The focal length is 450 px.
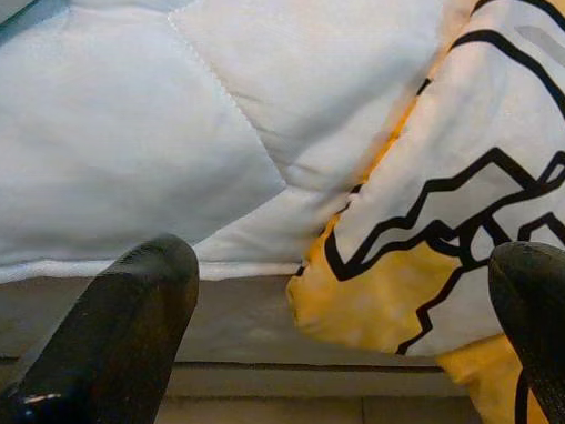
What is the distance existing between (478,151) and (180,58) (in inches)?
5.15

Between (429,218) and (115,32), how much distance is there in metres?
0.150

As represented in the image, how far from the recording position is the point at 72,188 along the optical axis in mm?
172

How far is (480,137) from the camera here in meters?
0.188

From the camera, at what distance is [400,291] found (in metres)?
0.217

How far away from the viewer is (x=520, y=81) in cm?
18.7

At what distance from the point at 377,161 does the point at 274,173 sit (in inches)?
1.81

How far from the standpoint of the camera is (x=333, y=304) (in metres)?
0.205

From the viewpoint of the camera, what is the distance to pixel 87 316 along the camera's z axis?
0.066 m

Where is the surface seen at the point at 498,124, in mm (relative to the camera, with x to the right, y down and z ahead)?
(94, -38, 188)

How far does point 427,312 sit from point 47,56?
0.681 feet

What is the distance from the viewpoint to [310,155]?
7.48 inches

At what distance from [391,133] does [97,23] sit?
0.125m

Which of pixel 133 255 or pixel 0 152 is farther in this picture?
pixel 0 152

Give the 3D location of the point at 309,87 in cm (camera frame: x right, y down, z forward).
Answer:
(1.1, -5.2, 18.7)

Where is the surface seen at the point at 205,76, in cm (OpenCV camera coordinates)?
(-3.0, -5.4, 17.9)

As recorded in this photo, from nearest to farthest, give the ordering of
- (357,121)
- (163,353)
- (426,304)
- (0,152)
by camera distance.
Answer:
1. (163,353)
2. (0,152)
3. (357,121)
4. (426,304)

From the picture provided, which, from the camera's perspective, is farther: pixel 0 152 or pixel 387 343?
pixel 387 343

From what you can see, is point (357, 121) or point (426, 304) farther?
point (426, 304)

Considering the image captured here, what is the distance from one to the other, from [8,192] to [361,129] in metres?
0.139

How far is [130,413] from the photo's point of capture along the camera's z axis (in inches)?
2.70

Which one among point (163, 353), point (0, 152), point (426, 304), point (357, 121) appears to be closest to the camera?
point (163, 353)

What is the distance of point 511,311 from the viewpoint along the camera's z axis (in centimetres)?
9.1
